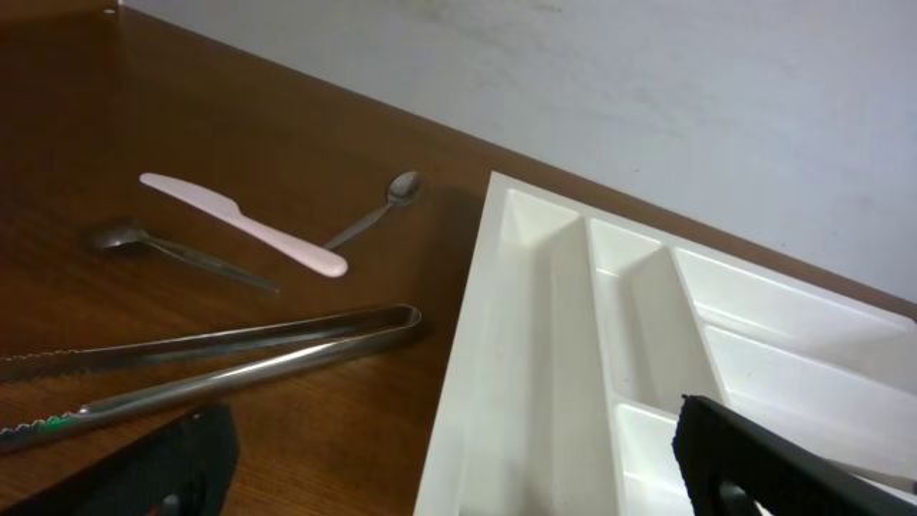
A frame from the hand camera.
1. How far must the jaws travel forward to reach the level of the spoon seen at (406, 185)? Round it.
38 centimetres.
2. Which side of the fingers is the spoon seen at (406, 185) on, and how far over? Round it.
Left: 5 centimetres.
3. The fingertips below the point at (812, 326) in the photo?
Yes.
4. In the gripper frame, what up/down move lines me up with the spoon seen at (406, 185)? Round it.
Down: 7 centimetres.
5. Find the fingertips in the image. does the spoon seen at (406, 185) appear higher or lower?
Higher.
